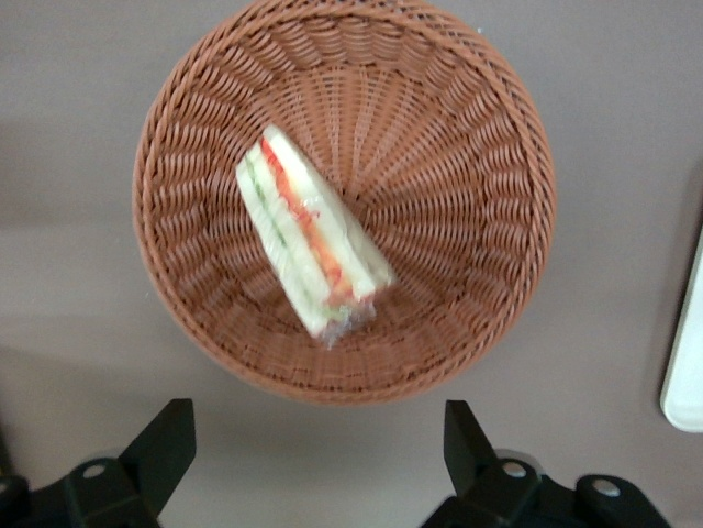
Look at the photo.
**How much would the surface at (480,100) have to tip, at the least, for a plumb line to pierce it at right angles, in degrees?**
64°

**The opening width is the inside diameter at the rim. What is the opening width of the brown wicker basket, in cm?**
27.4 centimetres

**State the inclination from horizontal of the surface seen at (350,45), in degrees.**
61°

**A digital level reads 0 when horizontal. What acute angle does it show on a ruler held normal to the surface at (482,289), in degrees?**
29°

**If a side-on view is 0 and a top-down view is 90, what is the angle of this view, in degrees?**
72°

